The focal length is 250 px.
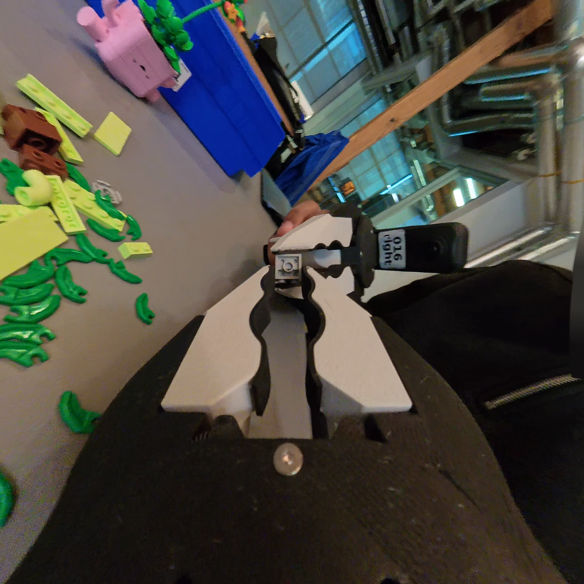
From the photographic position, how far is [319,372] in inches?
2.86

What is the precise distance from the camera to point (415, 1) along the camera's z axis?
10.617 ft

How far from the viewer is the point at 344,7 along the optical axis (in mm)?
4917

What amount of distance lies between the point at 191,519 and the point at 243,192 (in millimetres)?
415

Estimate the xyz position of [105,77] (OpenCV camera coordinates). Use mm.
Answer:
(-169, -195, 222)

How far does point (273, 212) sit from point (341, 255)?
28.0 centimetres

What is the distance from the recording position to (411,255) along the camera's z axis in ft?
0.788

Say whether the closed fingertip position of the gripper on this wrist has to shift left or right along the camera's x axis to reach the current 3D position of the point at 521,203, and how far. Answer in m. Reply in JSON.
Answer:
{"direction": "right", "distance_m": 2.485}

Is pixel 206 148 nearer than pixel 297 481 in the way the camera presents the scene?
No

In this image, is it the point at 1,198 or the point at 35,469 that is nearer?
the point at 35,469

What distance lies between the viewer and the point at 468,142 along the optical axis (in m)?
3.561

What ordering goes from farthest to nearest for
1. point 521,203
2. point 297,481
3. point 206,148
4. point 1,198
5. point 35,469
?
point 521,203
point 206,148
point 1,198
point 35,469
point 297,481

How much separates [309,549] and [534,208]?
3708 mm

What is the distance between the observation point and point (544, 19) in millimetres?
1988

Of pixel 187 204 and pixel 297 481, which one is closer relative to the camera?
pixel 297 481

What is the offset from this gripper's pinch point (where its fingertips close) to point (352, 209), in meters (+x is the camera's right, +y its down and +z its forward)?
(0.054, -0.059, 0.066)

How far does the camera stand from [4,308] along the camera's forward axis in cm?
9.2

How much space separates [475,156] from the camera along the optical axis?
3.326 meters

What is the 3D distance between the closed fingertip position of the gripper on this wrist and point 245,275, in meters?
0.126

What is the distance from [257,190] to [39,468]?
1.563 feet

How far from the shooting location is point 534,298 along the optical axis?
0.928 feet

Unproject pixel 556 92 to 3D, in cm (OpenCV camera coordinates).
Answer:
(204.7, -154.7, 189.9)

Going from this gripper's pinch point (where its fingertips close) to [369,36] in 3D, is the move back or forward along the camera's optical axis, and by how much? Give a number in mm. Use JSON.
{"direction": "forward", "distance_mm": 4384}

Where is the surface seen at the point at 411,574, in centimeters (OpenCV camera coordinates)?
(1.8, 4.3, 3.7)

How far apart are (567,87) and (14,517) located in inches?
121.16

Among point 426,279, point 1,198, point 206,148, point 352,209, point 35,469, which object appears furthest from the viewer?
point 426,279

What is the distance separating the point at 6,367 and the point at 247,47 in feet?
5.672
